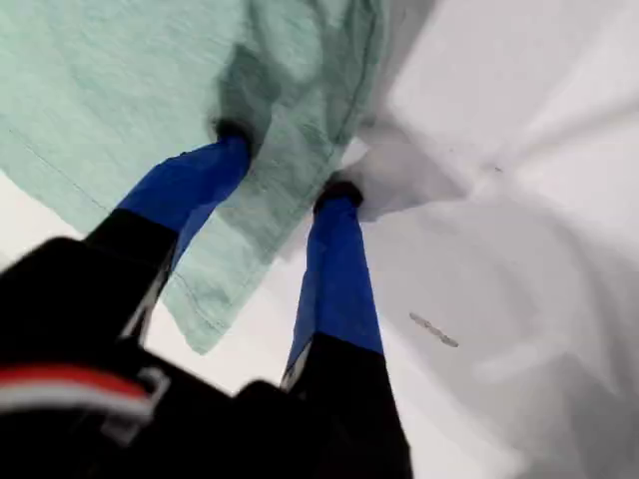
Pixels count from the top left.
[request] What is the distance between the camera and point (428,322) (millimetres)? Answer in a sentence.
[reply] The camera sees point (428,322) at a depth of 184 mm.
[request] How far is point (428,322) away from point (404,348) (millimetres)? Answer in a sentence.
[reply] The distance of point (428,322) from point (404,348) is about 18 mm.
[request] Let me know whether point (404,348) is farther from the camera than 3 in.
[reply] yes
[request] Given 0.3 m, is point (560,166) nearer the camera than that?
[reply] yes
